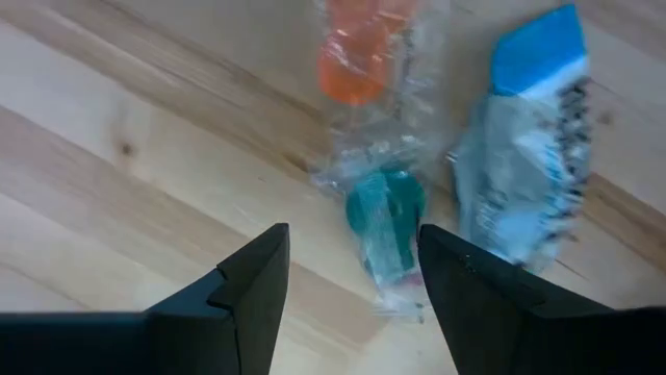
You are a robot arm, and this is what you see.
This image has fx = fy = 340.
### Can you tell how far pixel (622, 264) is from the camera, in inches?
About 4.5 in

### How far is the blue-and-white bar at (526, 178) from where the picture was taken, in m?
About 0.091 m

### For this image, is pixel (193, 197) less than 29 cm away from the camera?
Yes

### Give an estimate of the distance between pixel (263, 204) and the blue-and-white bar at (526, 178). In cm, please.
About 8.5 cm

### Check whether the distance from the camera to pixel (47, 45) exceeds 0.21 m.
No

